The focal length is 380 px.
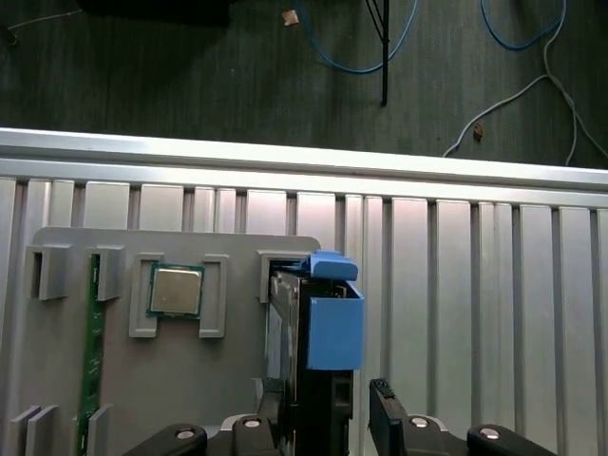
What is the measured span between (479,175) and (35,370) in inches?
14.65

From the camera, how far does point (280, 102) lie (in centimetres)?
115.2

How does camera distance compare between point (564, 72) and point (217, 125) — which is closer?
point (217, 125)

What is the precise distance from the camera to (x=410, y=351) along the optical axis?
30.3 cm

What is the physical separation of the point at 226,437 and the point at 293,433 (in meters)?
0.034

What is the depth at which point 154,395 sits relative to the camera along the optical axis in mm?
264

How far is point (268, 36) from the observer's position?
3.817ft

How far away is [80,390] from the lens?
0.847ft

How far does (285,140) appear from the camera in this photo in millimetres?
1144

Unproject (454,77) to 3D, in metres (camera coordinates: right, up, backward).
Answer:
(0.506, 0.521, -1.255)

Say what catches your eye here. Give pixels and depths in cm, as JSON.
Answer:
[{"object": "chip", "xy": [175, 291], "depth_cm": 26.1}, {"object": "green memory stick", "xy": [93, 351], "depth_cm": 24.8}]

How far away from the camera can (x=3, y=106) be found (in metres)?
1.036

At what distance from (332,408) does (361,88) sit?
47.20 inches

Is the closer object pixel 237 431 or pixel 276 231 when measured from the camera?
pixel 237 431

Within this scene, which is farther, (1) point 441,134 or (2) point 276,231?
(1) point 441,134

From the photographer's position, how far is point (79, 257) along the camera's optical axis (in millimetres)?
262

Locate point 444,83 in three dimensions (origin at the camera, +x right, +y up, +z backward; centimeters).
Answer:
(46.7, 49.8, -124.6)

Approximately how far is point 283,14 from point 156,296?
1.177 meters
